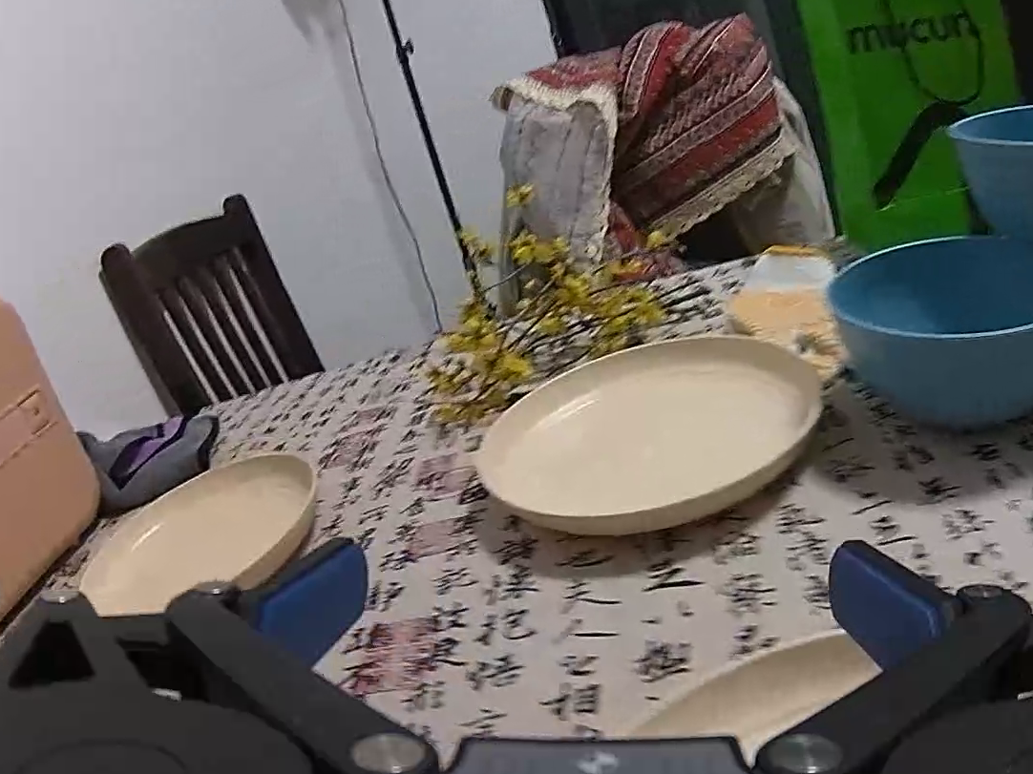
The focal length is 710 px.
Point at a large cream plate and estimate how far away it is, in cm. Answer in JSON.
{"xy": [659, 436], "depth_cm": 42.3}
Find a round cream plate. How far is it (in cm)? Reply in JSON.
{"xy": [235, 522], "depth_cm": 46.3}
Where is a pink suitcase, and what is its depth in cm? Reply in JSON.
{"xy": [17, 505], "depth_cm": 42.9}
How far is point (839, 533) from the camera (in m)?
0.299
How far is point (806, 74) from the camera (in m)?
1.877
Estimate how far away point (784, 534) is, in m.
0.311
